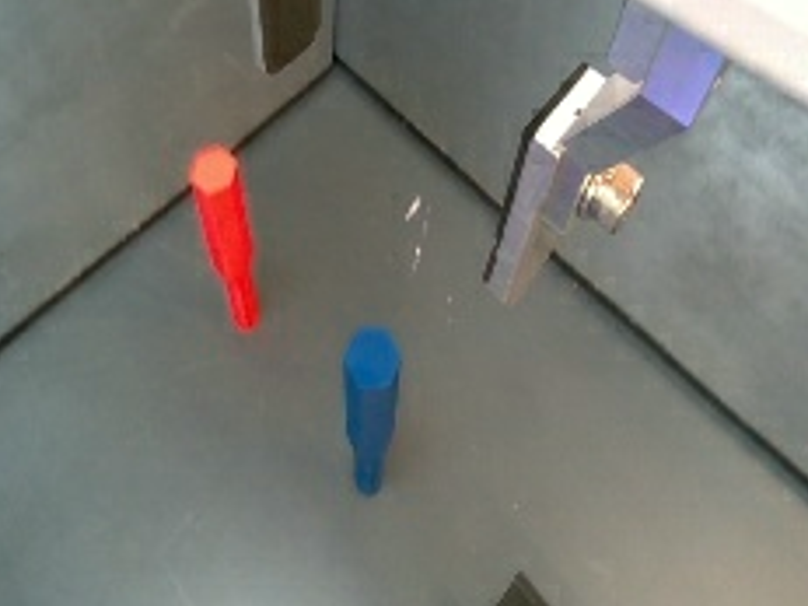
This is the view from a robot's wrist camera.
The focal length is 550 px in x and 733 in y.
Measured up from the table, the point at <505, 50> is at six centimetres.
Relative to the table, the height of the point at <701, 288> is three centimetres.
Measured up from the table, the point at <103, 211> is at two centimetres.
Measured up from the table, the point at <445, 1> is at seven centimetres.
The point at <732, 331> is three centimetres above the table.
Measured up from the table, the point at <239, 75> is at three centimetres.
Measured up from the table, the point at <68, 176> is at four centimetres.
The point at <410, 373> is zero centimetres above the table.
